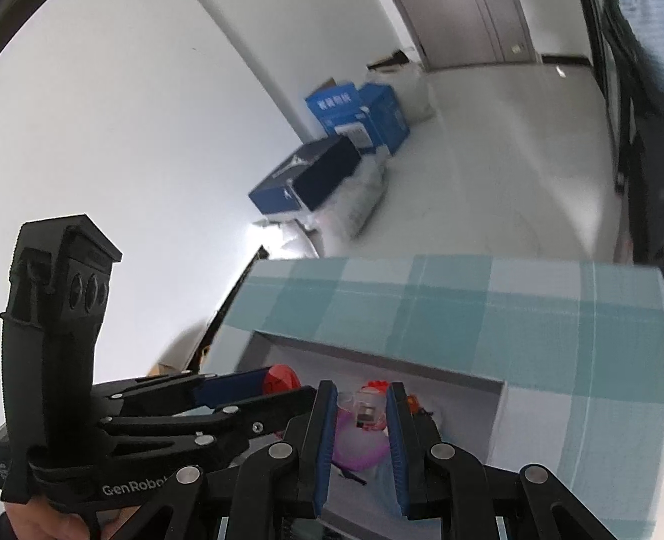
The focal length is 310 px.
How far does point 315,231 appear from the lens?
104.8 cm

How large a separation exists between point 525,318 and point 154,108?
3.535 feet

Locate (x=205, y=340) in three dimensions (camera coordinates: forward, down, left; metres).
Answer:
(0.993, 0.231, 0.445)

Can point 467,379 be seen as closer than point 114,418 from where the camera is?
No

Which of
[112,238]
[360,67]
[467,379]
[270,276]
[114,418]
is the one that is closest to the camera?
[114,418]

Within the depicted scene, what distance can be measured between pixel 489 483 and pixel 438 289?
19.0 centimetres

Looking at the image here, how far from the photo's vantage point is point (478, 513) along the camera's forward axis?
45mm

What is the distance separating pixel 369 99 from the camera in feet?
3.64

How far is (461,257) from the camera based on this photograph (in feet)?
0.79

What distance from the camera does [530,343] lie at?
171 mm

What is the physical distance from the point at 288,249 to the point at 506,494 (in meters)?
1.03

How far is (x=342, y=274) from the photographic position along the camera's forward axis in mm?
302

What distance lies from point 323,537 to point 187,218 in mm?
979

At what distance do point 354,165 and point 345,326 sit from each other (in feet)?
3.01

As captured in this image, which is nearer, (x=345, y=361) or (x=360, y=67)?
(x=345, y=361)

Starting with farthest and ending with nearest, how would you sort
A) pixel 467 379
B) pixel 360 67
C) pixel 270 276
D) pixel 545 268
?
1. pixel 360 67
2. pixel 270 276
3. pixel 545 268
4. pixel 467 379

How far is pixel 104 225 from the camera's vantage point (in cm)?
72.1

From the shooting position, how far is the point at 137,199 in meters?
0.79

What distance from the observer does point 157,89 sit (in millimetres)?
758

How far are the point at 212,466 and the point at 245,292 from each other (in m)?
0.30

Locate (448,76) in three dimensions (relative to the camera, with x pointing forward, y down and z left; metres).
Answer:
(1.681, -1.338, -0.729)

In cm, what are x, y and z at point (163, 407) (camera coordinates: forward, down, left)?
(14.2, 7.3, 9.7)

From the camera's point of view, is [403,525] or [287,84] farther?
[287,84]
